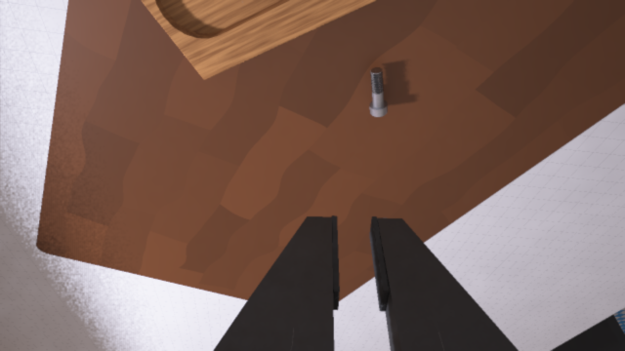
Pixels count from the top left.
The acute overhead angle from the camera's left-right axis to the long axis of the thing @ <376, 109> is 80°.
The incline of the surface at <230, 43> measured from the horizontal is 0°.
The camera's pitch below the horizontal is 43°.
